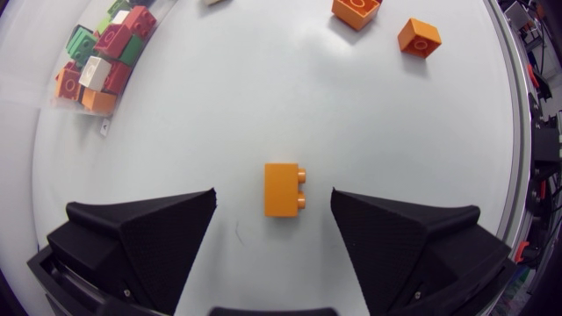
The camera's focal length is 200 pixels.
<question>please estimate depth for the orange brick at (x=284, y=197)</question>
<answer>That's 4.3 in.</answer>
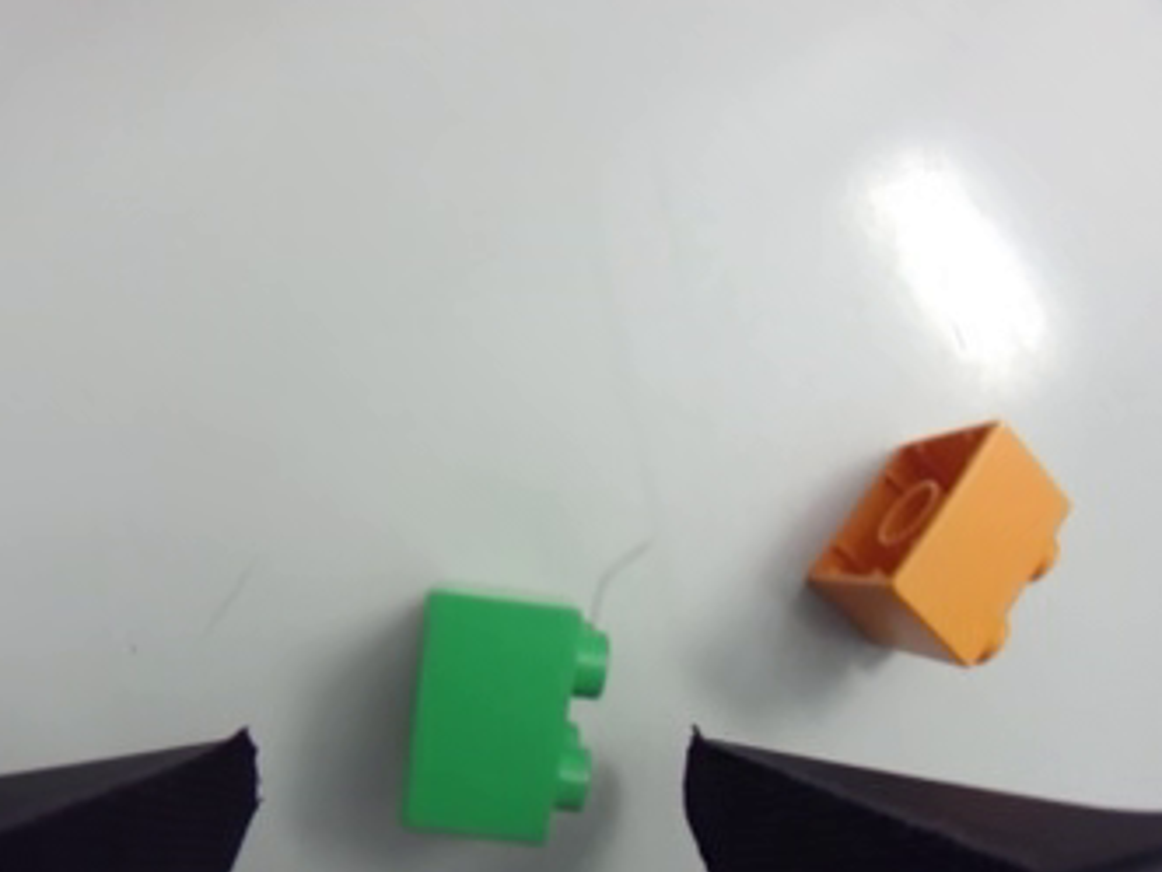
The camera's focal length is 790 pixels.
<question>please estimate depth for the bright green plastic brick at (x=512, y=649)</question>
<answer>That's 3.8 in.</answer>
